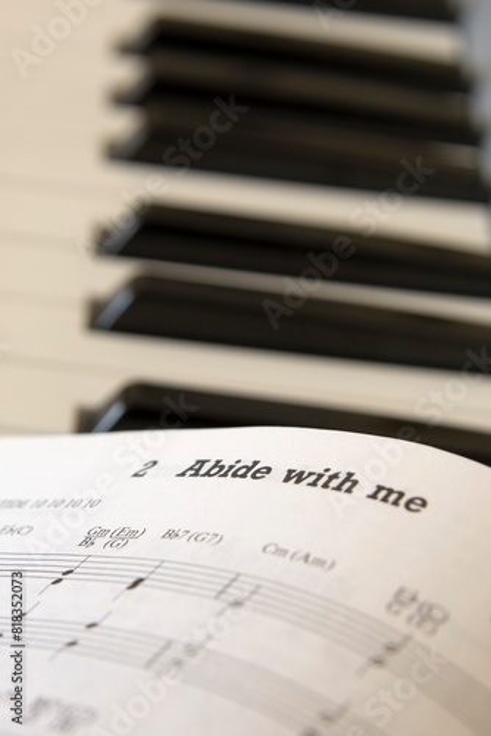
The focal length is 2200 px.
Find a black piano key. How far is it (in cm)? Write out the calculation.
Location: (306, 99)
Endpoints: (115, 93), (471, 119)
Size in pixels = √((471 − 115)² + (119 − 93)²) = 357 px
Real size ≈ 9.2 cm
Depth = focal length × real size ÷ size in pixels = 2200 × 9.2 ÷ 357 = 56.7 cm
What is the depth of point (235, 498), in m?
0.39
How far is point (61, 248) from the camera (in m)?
0.51
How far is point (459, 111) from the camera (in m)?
0.57
